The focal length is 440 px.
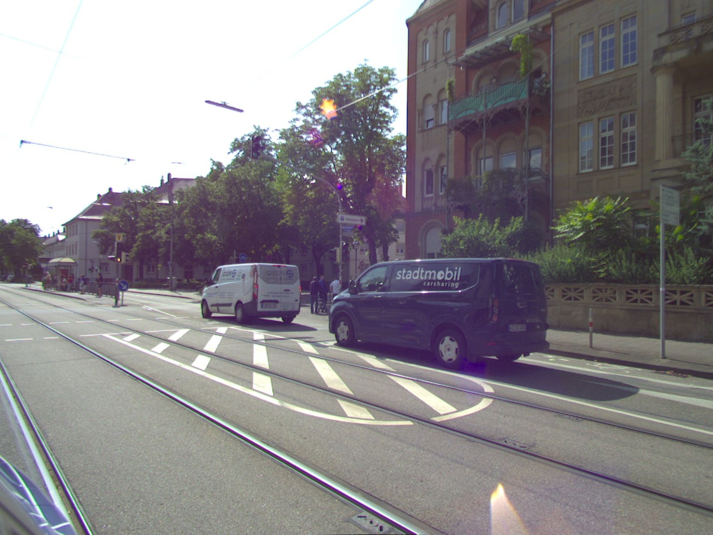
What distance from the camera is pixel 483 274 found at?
7403 mm

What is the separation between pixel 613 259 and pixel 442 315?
8581 mm

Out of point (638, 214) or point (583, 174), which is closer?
point (638, 214)

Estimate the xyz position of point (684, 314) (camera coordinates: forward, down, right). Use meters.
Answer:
(11.26, 1.19, 8.59)

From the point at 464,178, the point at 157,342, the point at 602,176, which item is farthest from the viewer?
the point at 464,178

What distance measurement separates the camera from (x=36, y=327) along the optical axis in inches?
549

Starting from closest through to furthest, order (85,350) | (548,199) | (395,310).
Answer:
(395,310), (85,350), (548,199)

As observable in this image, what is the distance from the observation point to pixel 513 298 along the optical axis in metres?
7.09

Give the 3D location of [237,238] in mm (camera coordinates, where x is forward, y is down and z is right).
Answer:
(35218, -2217, -9214)

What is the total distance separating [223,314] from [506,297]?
1107cm

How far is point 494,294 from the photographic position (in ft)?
23.3

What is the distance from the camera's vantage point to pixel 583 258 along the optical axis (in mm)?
13687

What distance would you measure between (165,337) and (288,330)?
3.61m

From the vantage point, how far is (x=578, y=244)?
17071mm

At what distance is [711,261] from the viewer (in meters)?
11.7

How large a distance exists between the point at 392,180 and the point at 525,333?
25811mm

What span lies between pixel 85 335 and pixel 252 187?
83.8 ft

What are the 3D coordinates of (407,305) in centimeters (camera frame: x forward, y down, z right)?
(848, 71, 98)

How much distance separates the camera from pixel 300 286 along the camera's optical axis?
14867mm

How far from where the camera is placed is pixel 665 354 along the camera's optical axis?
885 centimetres

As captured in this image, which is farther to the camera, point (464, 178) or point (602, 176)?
point (464, 178)

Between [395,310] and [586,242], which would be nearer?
[395,310]

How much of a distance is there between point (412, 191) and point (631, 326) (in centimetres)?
1604
